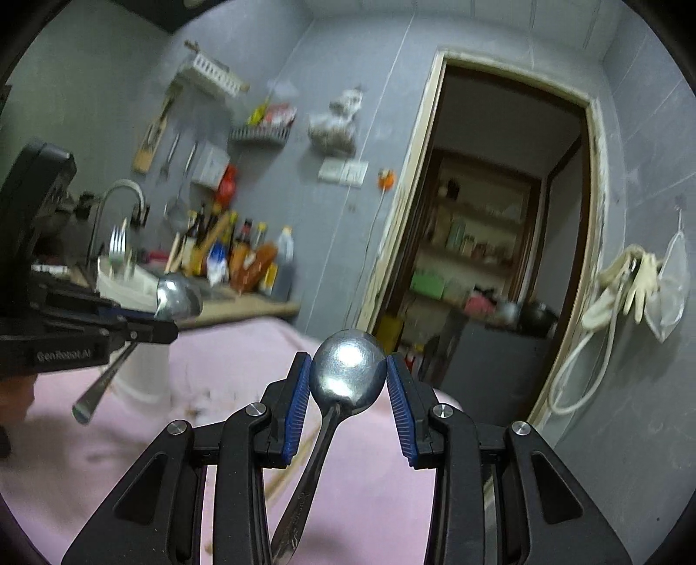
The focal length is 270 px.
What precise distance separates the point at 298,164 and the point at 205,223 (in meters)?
0.43

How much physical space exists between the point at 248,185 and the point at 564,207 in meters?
1.79

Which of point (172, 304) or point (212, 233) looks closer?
point (172, 304)

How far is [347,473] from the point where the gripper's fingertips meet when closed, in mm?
190

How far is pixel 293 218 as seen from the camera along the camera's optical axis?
950 millimetres

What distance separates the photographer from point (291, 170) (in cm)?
95.9

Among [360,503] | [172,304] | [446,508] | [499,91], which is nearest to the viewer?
[446,508]

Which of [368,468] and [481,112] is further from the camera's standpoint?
[481,112]

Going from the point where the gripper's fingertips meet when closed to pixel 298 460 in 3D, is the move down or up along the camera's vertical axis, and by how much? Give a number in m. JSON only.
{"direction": "down", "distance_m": 0.142}

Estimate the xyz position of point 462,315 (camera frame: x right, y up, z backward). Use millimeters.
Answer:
(556, -121, -1187)

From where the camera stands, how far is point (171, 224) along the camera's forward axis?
85.2cm

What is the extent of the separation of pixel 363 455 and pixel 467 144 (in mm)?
2304

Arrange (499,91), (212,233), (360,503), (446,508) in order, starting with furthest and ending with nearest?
1. (499,91)
2. (212,233)
3. (360,503)
4. (446,508)

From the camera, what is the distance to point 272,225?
3.222 feet

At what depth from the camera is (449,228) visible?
2003 millimetres

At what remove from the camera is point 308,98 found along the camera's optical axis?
0.94 meters

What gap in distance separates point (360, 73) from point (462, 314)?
120.4 cm

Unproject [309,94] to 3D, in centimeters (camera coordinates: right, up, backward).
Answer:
(-15.6, 86.1, -94.0)

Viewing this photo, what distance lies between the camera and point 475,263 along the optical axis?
6.350 ft

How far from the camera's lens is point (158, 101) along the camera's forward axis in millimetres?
581

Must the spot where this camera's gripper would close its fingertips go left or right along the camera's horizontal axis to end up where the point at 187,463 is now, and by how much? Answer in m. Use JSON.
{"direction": "left", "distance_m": 0.046}

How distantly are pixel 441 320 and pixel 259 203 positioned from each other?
1.55 metres

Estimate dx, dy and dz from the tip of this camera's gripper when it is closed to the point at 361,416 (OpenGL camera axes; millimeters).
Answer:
(22, -149, -234)

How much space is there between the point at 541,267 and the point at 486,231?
60.1 cm

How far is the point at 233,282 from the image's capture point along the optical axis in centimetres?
85.9

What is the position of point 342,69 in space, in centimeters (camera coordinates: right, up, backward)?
(-1.2, 98.4, -89.0)
